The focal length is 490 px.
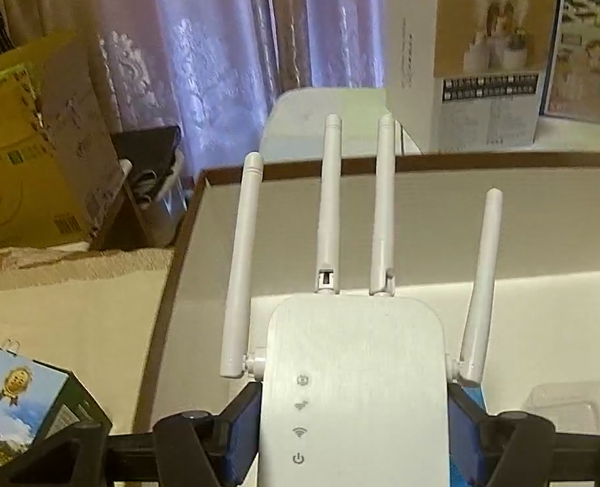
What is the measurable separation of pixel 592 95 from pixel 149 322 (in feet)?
2.291

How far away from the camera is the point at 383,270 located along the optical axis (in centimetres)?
14.1

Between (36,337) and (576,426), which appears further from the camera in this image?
(36,337)

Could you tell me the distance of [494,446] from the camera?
9.2 cm

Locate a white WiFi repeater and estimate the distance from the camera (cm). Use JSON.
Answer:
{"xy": [354, 402], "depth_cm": 11.2}

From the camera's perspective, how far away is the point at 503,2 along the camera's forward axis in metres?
0.382

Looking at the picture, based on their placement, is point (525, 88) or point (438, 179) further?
point (525, 88)

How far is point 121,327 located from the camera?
73.2 centimetres

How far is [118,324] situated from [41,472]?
28.11 inches

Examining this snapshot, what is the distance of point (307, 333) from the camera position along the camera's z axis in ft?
0.410

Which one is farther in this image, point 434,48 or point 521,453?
point 434,48

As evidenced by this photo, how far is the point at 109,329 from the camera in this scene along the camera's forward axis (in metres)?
0.734

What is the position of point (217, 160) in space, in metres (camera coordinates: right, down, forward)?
(-0.292, -0.289, 1.689)

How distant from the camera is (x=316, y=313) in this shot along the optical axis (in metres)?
0.129

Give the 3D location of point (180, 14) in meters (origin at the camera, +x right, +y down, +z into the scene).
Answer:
(-0.376, -0.699, 1.358)

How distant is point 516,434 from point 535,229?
0.270 metres

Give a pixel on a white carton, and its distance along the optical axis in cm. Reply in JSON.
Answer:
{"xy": [465, 58], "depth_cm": 41.7}

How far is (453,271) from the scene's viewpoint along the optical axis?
0.351 m

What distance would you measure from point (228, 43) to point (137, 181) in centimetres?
50.2
